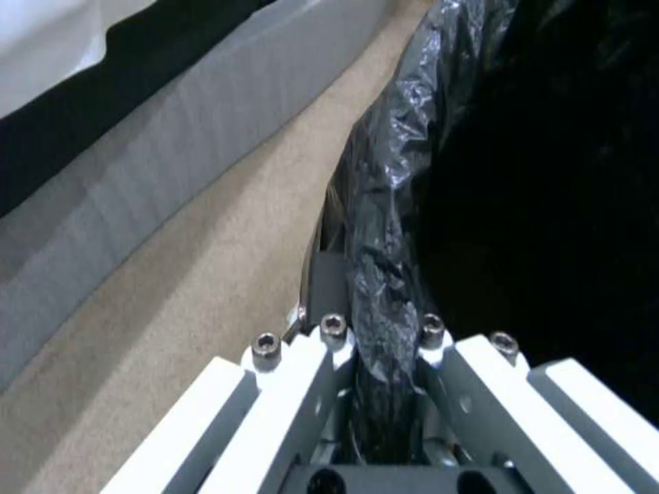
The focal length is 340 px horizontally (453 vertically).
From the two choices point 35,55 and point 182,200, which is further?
point 182,200

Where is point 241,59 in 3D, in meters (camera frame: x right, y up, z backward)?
(-0.153, 0.245, -0.584)

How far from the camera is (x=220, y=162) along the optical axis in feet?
2.089

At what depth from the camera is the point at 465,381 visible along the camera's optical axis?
8.2cm

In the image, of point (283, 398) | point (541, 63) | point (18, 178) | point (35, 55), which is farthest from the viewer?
point (18, 178)

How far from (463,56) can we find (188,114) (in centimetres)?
49.9

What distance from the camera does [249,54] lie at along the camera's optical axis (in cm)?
59.2

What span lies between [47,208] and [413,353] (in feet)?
1.605

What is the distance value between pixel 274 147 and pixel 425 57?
602 mm

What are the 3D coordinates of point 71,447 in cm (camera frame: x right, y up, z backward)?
(-31.4, -18.4, -40.4)

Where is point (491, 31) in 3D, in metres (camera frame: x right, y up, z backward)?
(0.071, 0.071, -0.146)

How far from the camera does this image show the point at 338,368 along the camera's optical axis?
0.308ft

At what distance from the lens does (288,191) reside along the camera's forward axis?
0.644m

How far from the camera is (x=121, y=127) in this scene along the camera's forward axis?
454mm

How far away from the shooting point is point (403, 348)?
3.71 inches

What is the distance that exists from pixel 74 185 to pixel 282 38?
0.400 meters

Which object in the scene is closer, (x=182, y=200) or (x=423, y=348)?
(x=423, y=348)

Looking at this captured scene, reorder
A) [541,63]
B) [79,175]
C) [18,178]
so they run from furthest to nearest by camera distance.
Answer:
[79,175] → [18,178] → [541,63]

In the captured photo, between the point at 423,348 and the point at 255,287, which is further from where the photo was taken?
the point at 255,287

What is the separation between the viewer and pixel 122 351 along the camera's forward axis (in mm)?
468

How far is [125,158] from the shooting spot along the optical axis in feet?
1.569

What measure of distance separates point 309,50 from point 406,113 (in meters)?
0.652
